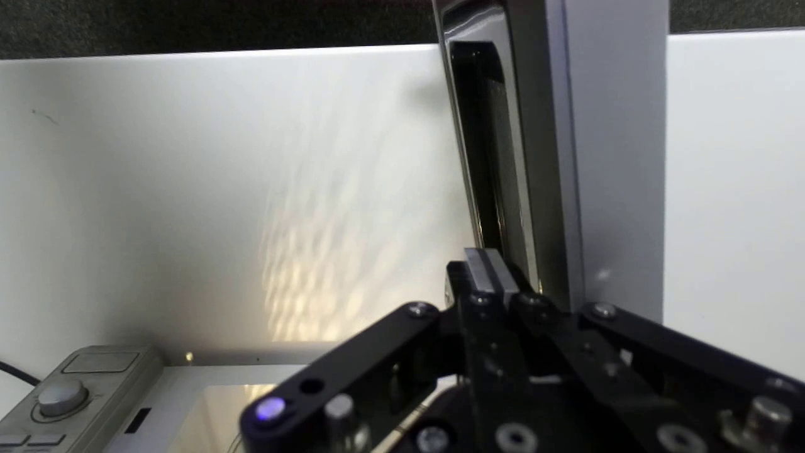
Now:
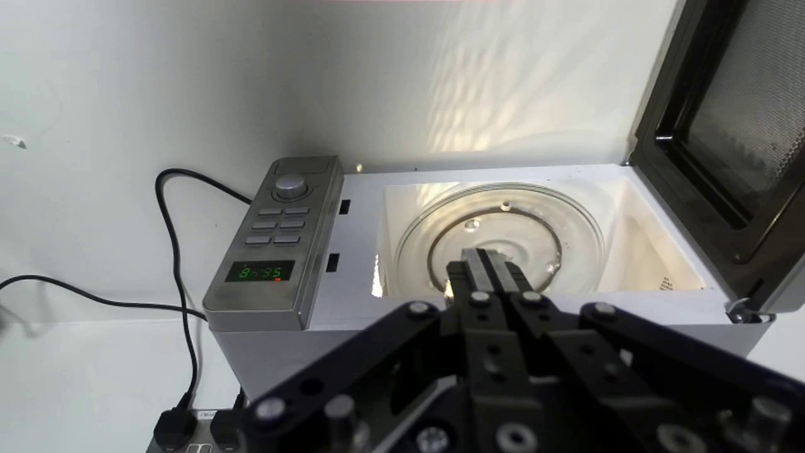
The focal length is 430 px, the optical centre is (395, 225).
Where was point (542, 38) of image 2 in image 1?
[381, 229]
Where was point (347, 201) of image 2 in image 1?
[145, 411]
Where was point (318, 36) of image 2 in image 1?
[129, 217]
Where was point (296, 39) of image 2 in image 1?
[103, 218]
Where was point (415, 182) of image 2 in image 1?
[244, 382]
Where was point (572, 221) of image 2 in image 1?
hidden
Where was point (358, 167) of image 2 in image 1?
[188, 356]
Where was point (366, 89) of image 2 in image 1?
[189, 272]
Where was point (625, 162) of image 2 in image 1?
hidden
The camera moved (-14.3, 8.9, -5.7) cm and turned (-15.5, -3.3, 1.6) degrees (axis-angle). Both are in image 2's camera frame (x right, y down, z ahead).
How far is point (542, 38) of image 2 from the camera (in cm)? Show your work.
Same point in image 1: (381, 229)
Lens distortion: small
With the camera's turn undone = (381, 229) rotated by (15.5, 3.3, -1.6) degrees = (404, 110)
Parallax in x = 404 − 542 = -138 px
Pixels from centre = 404 − 395 = 9 px
Depth = (focal length × move right − pixels from centre × move ahead) ÷ parallax = (430 × (-14.3) − 9 × (-5.7)) ÷ (-138) = (-6149 − (-51.3)) ÷ (-138) = -6097.7 ÷ (-138) = 44.2 cm
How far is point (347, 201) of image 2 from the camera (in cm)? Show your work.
Same point in image 1: (145, 411)
Lens distortion: small
With the camera's turn undone = (145, 411) rotated by (15.5, 3.3, -1.6) degrees = (197, 287)
Parallax in x = 197 − 347 = -150 px
Pixels from centre = 197 − 395 = -198 px
Depth = (focal length × move right − pixels from centre × move ahead) ÷ parallax = (430 × (-14.3) − (-198) × (-5.7)) ÷ (-150) = (-6149 − 1128.6) ÷ (-150) = -7277.6 ÷ (-150) = 48.5 cm
